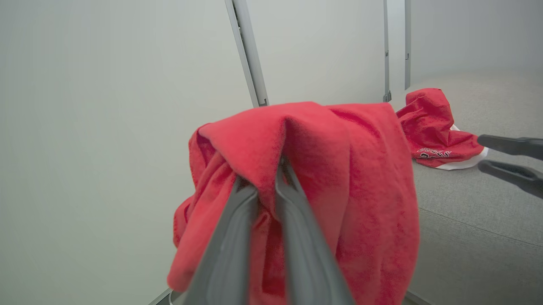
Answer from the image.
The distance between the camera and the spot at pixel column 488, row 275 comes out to 12 inches.
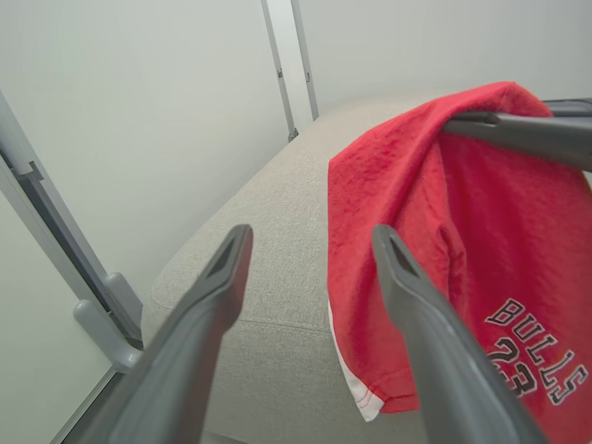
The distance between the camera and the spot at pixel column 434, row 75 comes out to 44 inches.
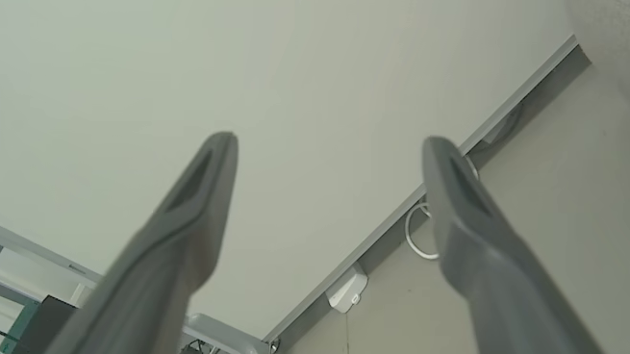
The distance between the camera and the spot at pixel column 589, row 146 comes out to 27 inches.
